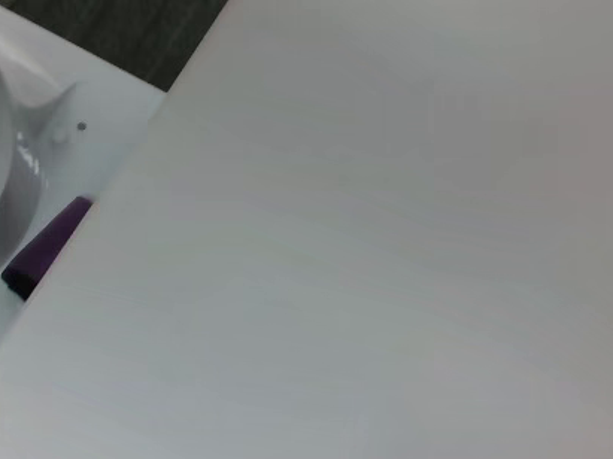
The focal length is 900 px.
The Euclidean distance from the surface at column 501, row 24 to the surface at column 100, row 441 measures 166 millimeters.
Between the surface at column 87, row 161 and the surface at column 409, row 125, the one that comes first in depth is the surface at column 409, row 125.
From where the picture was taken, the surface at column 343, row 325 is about 239 millimeters away.
